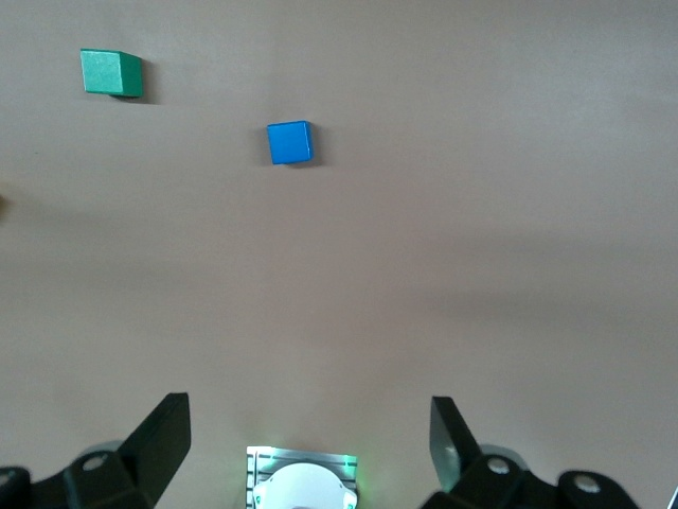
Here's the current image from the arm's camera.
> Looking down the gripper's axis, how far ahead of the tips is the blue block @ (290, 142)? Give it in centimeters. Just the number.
37.9
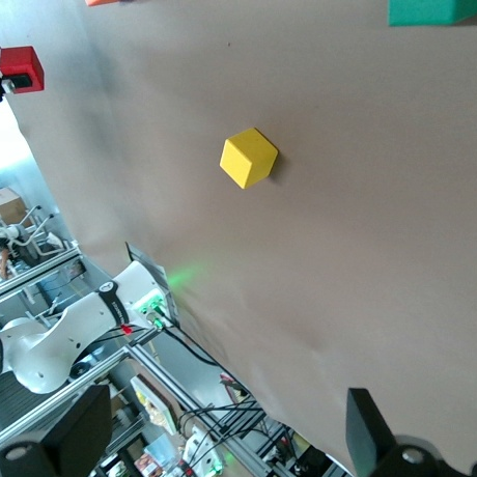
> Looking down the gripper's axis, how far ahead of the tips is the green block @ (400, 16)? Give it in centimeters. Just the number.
14.2
